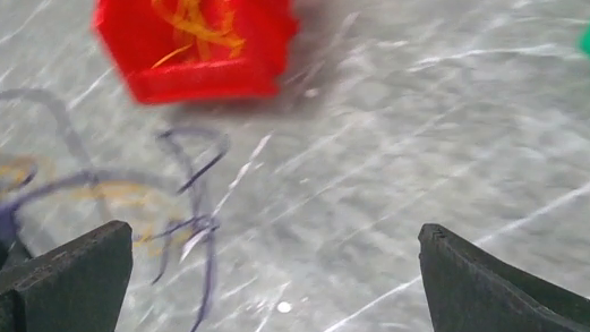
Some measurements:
left or right from the gripper to the red plastic bin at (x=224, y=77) ... Left.
the red plastic bin camera distance ... 32.3 cm.
